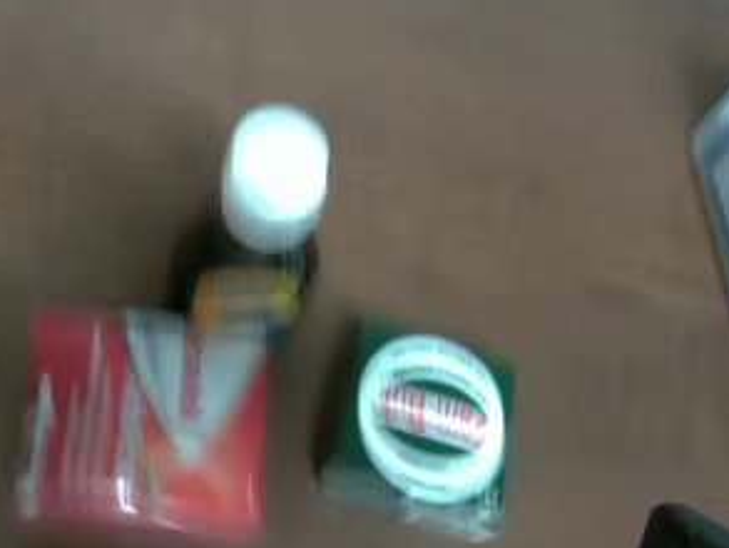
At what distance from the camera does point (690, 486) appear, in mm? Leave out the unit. 353
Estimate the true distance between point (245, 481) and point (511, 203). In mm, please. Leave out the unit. 196
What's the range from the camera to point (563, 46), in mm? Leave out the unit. 459
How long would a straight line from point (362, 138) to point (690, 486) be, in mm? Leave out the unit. 204
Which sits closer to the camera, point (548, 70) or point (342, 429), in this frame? point (342, 429)
